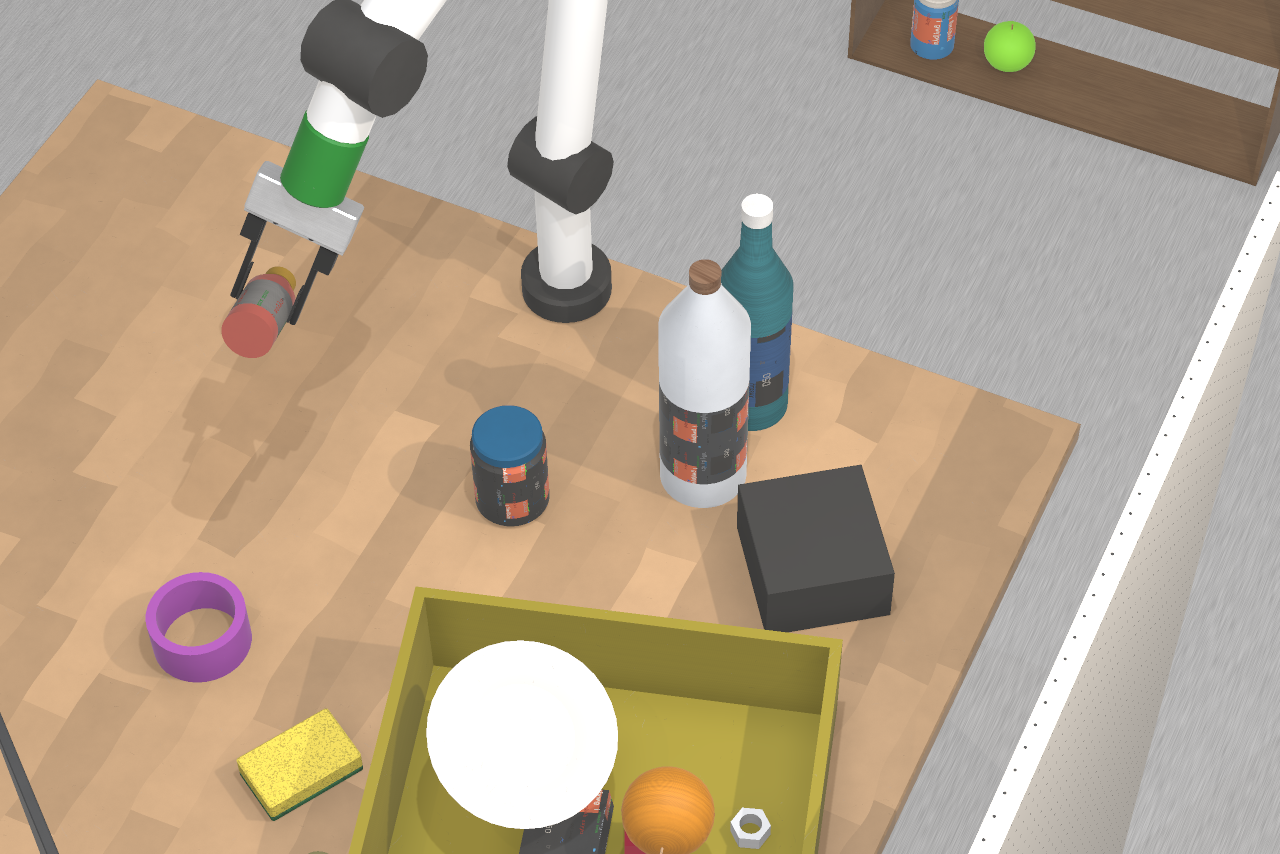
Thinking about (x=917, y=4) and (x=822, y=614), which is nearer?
(x=822, y=614)

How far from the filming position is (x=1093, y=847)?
9.514 feet

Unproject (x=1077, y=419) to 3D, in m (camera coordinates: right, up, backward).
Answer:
(0.629, 0.011, -3.913)

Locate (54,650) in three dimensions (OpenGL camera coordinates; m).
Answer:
(-0.568, -0.217, -2.642)

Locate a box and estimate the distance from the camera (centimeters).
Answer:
(814, 549), 261.5 centimeters

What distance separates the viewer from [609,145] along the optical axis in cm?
425.7

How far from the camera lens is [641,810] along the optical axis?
7.820 feet

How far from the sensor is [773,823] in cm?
251.2

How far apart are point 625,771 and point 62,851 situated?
0.524 meters

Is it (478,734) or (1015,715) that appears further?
(1015,715)

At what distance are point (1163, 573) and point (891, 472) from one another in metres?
0.339

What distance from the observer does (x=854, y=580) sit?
259.4cm

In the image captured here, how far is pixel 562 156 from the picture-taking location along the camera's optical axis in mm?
2717

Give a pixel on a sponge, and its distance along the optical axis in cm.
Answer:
(299, 764), 252.8 cm

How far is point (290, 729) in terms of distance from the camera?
255.2cm

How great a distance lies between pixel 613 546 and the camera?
270.9 centimetres

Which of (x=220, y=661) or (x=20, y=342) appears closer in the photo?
(x=220, y=661)

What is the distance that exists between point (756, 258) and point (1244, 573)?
138.7 cm

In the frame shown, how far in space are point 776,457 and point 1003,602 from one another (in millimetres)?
1033
